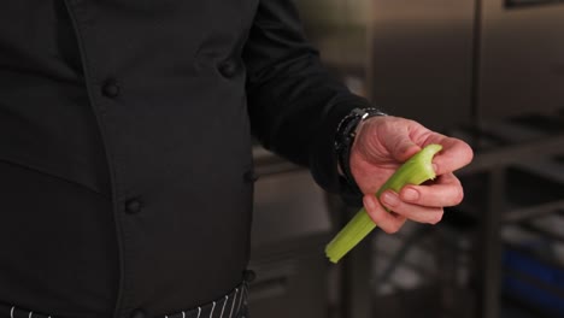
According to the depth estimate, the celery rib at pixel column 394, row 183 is 1090 mm from the camera.
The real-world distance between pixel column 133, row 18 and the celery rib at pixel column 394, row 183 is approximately 283 mm.
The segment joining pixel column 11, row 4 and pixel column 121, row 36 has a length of 100 mm.
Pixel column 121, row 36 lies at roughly 1166 mm from the camera.
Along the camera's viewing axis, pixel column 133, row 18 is 1177 mm out.
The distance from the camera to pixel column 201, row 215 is 1238 mm.
